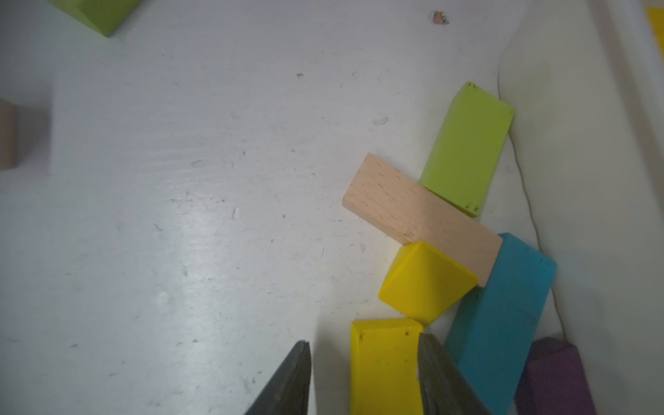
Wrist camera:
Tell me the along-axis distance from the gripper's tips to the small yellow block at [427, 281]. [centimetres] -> 1.5
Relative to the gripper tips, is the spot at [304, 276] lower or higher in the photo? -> Higher.
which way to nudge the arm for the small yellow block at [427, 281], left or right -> right
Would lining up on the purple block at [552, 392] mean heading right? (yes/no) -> Yes.
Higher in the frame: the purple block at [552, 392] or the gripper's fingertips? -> The gripper's fingertips.
